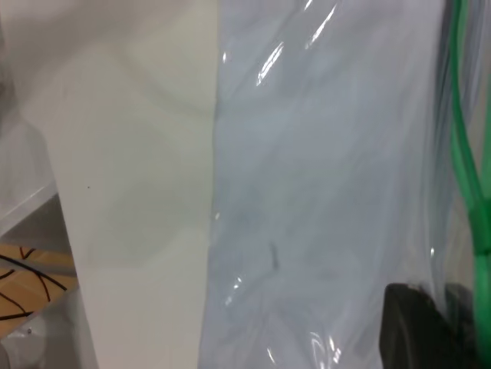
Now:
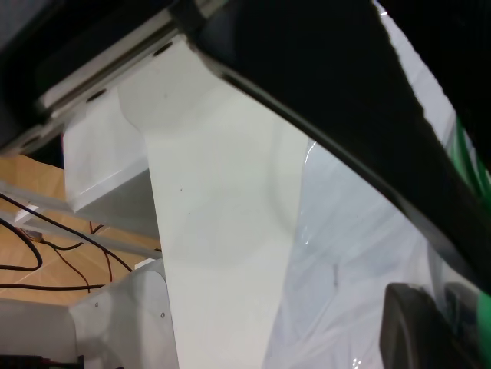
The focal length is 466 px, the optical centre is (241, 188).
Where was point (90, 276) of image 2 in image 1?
[30, 305]
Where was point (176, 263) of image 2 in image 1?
[91, 266]
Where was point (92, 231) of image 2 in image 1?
[23, 256]
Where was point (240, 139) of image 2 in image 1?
[146, 128]
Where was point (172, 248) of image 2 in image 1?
[85, 252]
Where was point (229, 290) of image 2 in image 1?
[146, 286]
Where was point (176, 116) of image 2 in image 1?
[79, 113]
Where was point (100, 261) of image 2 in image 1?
[38, 289]
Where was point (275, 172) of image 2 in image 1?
[183, 158]
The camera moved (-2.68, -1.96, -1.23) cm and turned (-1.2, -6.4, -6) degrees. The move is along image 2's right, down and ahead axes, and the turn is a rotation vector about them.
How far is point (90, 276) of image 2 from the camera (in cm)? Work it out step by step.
In image 1: (30, 305)
Lens distortion: small
With the camera's turn undone = (30, 305) rotated by (1.2, 6.4, 6) degrees = (81, 271)
Parallax in x = 81 − 90 = -9 px, too small to triangulate
Depth by eye ≈ 161.3 cm
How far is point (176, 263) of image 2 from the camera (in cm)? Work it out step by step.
In image 1: (91, 266)
Lens distortion: small
With the camera's turn undone = (91, 266) rotated by (1.2, 6.4, 6) degrees = (140, 241)
Parallax in x = 140 − 176 = -36 px
Pixels from centre = 140 − 241 = -101 px
Depth = (focal length × move right − pixels from centre × move ahead) / parallax = (466 × (-2.68) − (-101) × (-1.23)) / (-36) = (-1248.88 − 124.23) / (-36) = -1373.11 / (-36) = 38.1 cm
